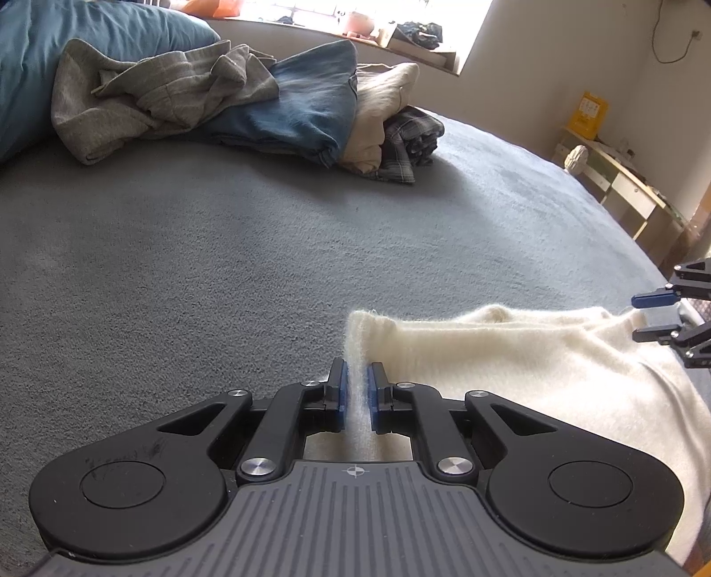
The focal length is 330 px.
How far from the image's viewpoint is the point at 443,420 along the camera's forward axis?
0.264 feet

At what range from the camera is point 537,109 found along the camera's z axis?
1451 millimetres

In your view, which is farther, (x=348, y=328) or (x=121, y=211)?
(x=121, y=211)

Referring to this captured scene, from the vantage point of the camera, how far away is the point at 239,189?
282 millimetres

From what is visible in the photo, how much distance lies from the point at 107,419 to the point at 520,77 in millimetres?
1963

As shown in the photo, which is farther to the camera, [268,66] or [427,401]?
[268,66]

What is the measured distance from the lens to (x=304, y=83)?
37.6 centimetres

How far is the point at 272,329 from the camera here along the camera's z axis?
188 millimetres

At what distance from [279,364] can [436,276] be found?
154 millimetres

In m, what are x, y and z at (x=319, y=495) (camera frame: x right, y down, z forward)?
(-0.007, 0.038, 0.053)

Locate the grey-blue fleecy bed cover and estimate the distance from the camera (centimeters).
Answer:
(222,266), 21.0 centimeters

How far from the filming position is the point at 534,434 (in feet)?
0.24

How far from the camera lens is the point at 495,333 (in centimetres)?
20.1

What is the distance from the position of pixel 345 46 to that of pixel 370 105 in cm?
12.2

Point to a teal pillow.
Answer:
[64, 36]

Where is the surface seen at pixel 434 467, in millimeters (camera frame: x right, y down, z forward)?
(16, 37, 60)

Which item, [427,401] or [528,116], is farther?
[528,116]

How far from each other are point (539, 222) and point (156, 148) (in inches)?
21.48

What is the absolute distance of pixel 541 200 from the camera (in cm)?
56.7
